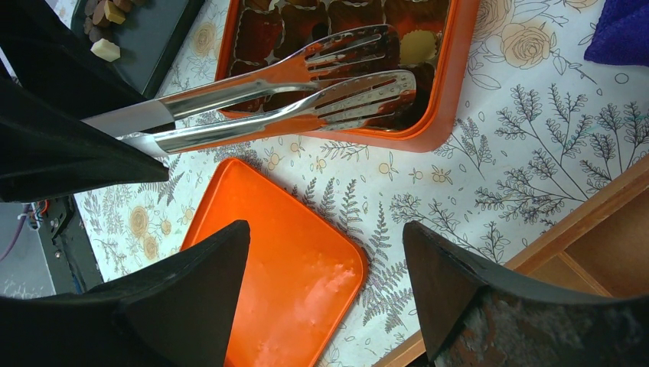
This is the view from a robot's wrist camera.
The camera is separated from the spot at pixel x=328, y=151 by 11 inches.
The camera is separated from the chocolate box at x=448, y=69 by 7 inches.
The camera is separated from the spot at pixel x=102, y=69 by 7 inches.
The camera is separated from the spot at pixel x=276, y=208 by 12 inches.
The camera is separated from the spot at pixel x=73, y=99 by 7 inches.
